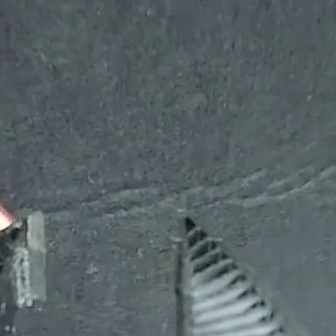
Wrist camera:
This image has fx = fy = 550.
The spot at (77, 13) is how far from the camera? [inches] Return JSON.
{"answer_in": 6.2}
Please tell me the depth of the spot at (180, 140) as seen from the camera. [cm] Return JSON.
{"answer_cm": 18.0}
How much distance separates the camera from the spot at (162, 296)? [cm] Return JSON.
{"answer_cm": 18.9}
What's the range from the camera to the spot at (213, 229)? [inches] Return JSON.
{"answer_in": 7.6}
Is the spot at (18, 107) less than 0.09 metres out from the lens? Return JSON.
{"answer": false}
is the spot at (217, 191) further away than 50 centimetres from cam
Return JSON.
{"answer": false}
